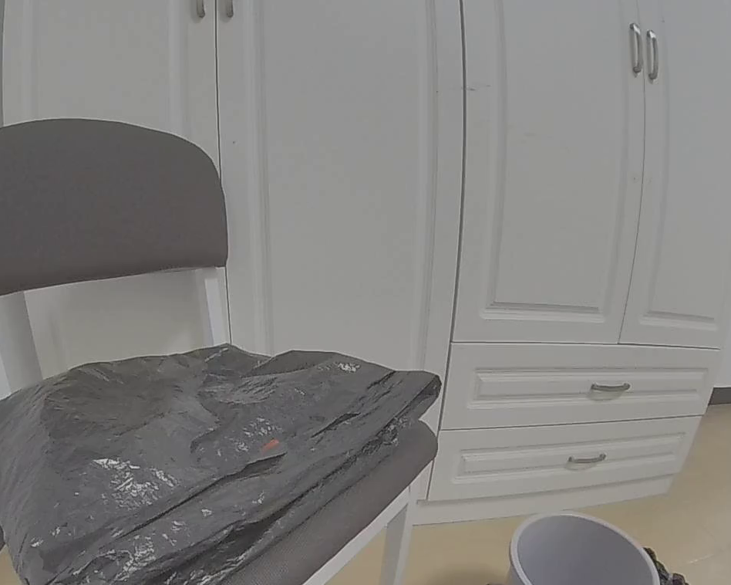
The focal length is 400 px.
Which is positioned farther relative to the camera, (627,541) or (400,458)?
(627,541)

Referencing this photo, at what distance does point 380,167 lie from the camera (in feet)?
2.199

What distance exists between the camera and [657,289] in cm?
80.9

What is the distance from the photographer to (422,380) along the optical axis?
1.350 ft

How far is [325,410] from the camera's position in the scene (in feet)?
1.122

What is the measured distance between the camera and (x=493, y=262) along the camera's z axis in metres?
0.732

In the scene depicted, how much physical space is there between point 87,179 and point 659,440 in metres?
1.307

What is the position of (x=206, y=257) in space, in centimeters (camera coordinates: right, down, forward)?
(-23.5, -5.9, 57.8)

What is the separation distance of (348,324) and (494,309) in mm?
275

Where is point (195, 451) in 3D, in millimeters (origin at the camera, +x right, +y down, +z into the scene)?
(-136, 124, 284)

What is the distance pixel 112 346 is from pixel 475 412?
718 millimetres

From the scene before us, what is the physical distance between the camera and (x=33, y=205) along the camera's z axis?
362 millimetres

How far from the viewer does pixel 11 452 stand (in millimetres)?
234

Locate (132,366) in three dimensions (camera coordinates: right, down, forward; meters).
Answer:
(-0.288, 0.082, 0.437)

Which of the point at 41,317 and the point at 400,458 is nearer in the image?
the point at 400,458

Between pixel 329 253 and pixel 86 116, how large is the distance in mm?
477

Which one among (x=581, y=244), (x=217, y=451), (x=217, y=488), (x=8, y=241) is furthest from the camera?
(x=581, y=244)

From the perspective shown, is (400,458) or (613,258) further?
(613,258)

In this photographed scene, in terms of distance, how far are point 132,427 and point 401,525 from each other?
1.101ft

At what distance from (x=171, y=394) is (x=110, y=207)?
0.253 metres

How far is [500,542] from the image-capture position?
78.0cm

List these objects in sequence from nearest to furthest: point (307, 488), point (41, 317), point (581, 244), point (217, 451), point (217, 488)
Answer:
point (217, 488)
point (307, 488)
point (217, 451)
point (41, 317)
point (581, 244)

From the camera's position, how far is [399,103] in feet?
2.159
